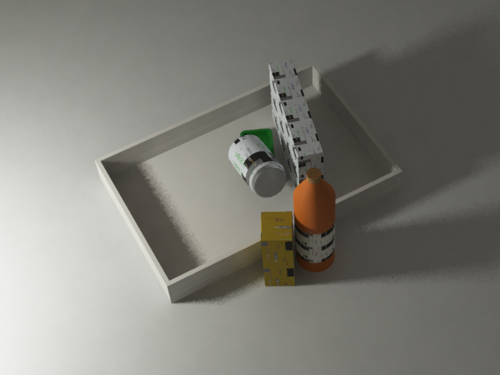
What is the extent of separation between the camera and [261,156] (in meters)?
2.272

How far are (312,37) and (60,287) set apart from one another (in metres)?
0.949

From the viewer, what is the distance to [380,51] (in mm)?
2622

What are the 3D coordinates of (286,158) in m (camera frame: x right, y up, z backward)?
(0.087, 0.070, -2.404)

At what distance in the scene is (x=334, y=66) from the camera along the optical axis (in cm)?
260.0

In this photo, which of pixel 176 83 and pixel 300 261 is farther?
pixel 176 83

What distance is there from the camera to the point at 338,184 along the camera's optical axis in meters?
2.376

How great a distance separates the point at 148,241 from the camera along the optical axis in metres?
2.316

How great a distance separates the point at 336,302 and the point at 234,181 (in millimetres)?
405

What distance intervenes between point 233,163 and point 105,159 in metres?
0.307

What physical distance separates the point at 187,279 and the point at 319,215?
1.099ft

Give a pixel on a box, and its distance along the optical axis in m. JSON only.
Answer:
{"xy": [294, 122], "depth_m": 2.244}

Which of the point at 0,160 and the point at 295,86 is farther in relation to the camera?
the point at 0,160

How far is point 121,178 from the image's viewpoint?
95.56 inches

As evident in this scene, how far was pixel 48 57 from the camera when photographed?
8.809 ft

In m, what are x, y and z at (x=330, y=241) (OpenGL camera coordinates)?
(0.175, -0.116, -2.166)

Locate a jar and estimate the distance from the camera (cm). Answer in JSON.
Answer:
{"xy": [257, 166], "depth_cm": 225.1}

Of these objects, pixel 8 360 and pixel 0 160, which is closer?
pixel 8 360

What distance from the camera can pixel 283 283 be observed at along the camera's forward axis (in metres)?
2.218
